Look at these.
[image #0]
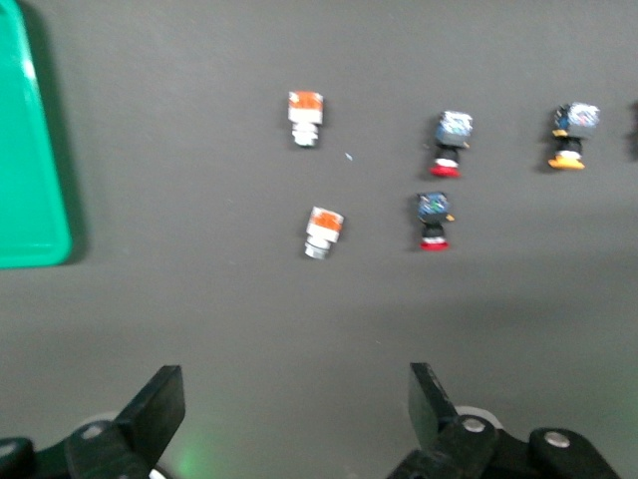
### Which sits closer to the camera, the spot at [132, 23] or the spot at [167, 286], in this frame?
spot at [132, 23]

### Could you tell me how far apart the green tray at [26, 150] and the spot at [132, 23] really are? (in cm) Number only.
21.4

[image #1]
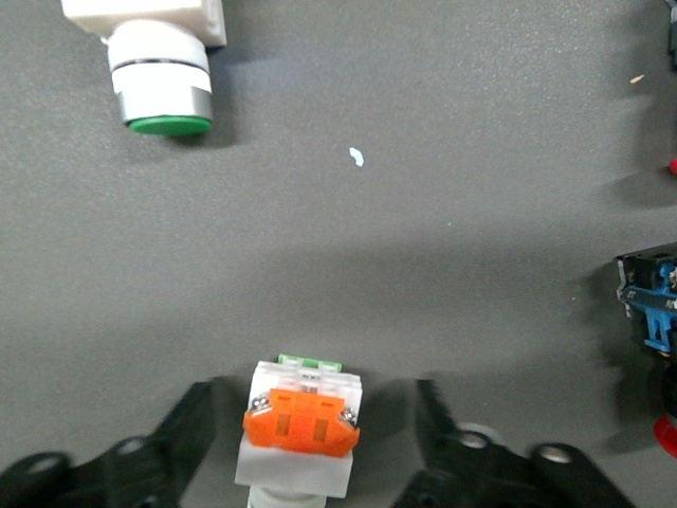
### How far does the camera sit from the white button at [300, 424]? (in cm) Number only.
13.0

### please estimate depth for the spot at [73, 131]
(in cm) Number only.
14.0

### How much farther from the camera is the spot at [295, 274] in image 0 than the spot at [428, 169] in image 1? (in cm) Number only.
40.3

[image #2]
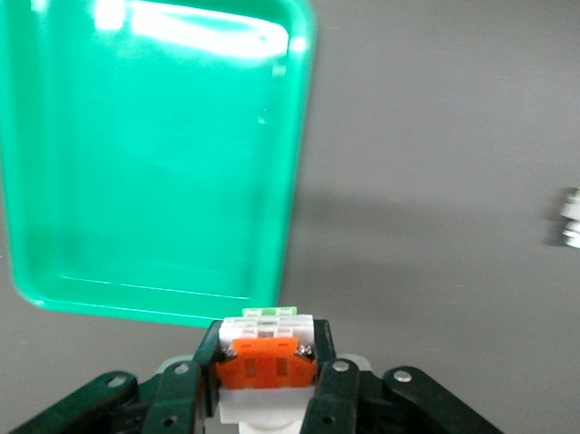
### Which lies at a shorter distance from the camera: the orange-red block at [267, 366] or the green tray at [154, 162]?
orange-red block

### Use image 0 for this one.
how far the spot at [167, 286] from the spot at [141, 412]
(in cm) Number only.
46.5

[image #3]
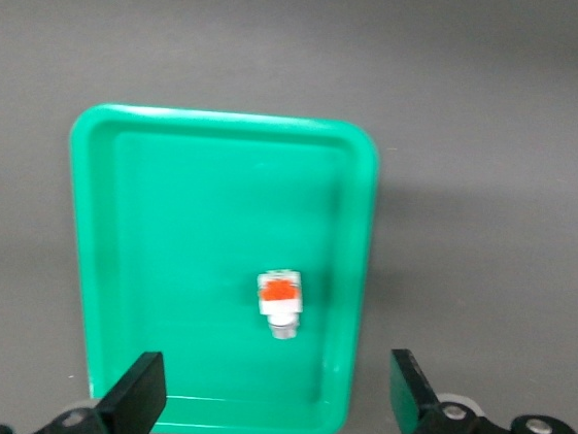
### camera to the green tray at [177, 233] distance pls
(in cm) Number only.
39.4

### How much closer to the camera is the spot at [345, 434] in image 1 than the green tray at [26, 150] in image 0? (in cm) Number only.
36.7

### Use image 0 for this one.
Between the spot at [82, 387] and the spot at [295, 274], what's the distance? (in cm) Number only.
37.7

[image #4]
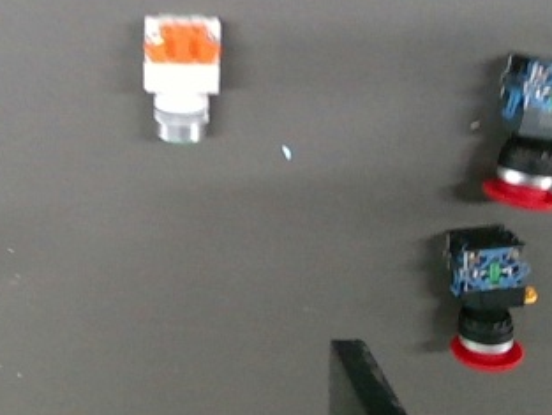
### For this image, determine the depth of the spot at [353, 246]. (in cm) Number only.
41.0

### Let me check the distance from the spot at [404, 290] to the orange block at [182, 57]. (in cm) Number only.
19.7

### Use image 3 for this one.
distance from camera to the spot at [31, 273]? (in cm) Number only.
41.0

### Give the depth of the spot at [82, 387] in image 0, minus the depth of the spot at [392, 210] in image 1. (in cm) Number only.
43.9

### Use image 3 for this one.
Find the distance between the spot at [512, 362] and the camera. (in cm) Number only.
41.9

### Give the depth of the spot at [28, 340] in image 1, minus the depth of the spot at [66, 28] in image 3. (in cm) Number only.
-20.3

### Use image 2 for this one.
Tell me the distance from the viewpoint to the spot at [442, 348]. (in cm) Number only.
42.4

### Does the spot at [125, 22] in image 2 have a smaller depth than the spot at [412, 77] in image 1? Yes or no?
no

